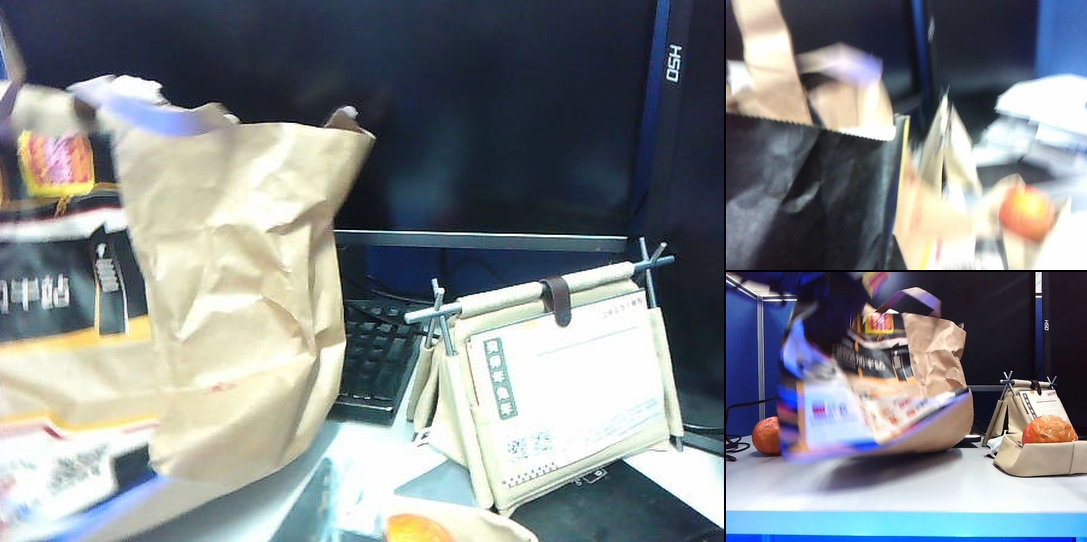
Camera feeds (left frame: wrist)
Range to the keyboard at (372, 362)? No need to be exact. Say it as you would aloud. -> Fifty-three centimetres.
